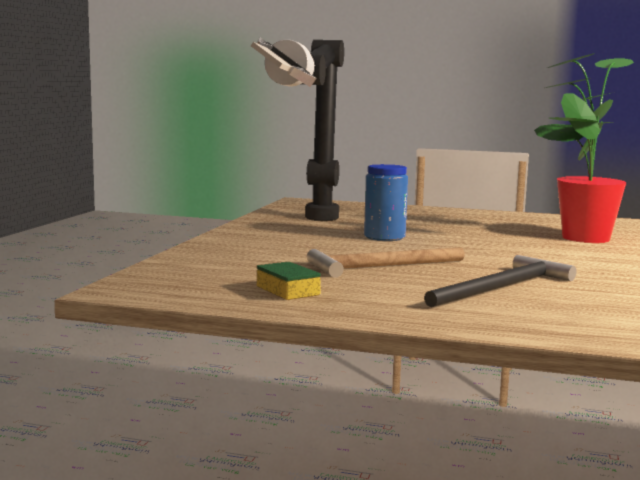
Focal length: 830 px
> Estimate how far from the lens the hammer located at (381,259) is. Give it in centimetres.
Measured from the camera, the hammer located at (381,259) is 148 centimetres away.
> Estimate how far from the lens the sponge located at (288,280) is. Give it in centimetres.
Measured from the camera, the sponge located at (288,280) is 125 centimetres away.
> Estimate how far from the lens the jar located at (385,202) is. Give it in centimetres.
Measured from the camera, the jar located at (385,202) is 170 centimetres away.
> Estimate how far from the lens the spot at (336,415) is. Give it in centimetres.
Measured from the camera, the spot at (336,415) is 280 centimetres away.
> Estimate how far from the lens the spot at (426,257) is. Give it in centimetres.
Measured from the camera, the spot at (426,257) is 151 centimetres away.
